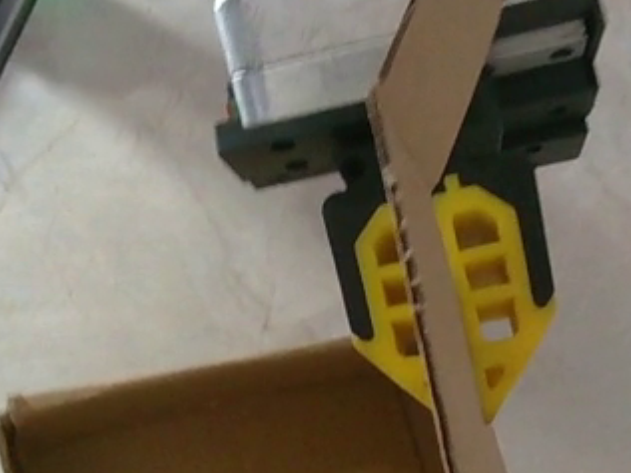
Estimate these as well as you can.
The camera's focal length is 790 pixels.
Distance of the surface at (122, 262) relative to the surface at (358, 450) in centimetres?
Measured in 3D, the distance from the surface at (358, 450) to the surface at (122, 262) is 13.5 centimetres.
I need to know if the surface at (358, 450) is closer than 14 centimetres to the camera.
No.
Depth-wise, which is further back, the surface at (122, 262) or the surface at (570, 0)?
In this photo, of the surface at (122, 262) and the surface at (570, 0), the more distant one is the surface at (122, 262).
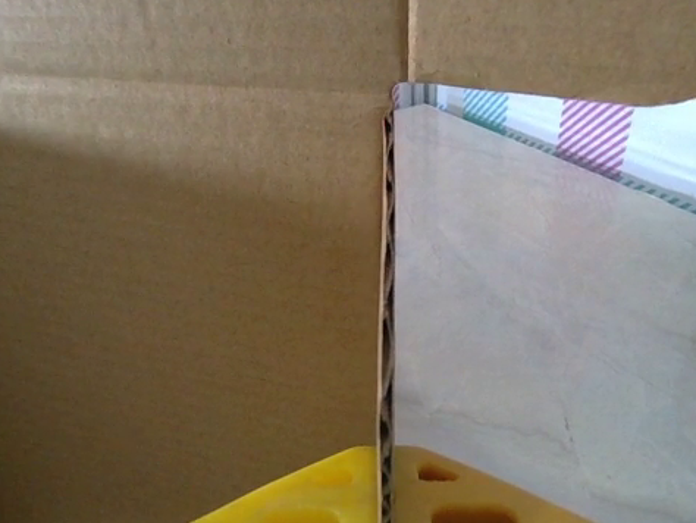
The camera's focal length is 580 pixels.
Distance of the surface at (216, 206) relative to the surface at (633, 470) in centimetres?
Measured in 3D, the distance from the surface at (633, 470) to the surface at (216, 206) is 24.5 centimetres.
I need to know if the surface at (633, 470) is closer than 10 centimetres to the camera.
No.
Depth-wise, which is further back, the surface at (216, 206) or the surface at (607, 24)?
In this photo, of the surface at (216, 206) and the surface at (607, 24), the more distant one is the surface at (216, 206).
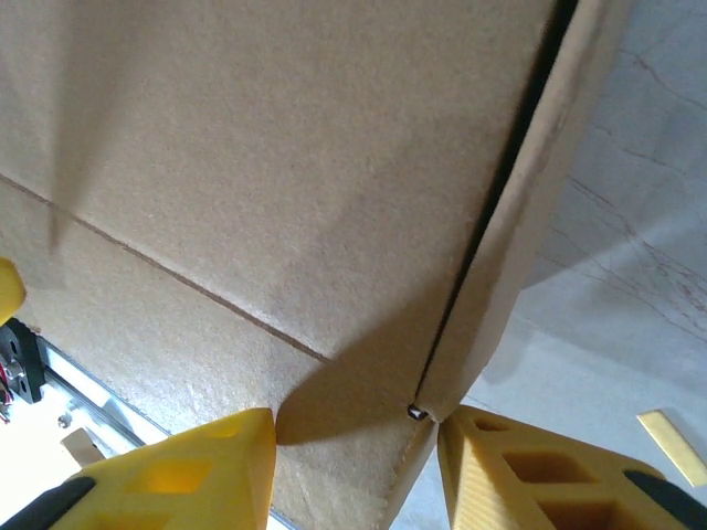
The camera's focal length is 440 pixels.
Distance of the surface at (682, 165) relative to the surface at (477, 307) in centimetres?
Measured in 3D, the distance from the surface at (477, 307) to the surface at (682, 165) is 5.6 centimetres.
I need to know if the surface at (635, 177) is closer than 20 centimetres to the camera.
Yes.
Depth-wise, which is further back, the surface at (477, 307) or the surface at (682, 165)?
In this photo, of the surface at (477, 307) and the surface at (682, 165), the more distant one is the surface at (682, 165).
